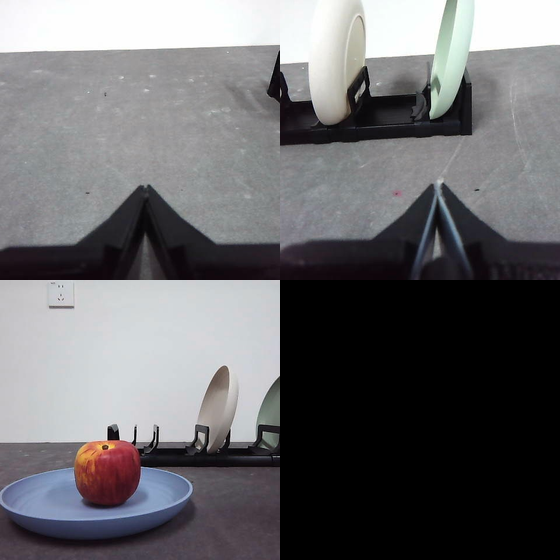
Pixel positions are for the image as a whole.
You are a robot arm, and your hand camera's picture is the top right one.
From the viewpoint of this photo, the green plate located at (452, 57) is 29.0 cm away.
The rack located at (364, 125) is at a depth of 39.6 cm.
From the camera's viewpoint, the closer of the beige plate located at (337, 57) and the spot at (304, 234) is the spot at (304, 234).
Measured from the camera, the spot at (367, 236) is 25.9 cm away.
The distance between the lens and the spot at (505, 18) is 66.0 cm.
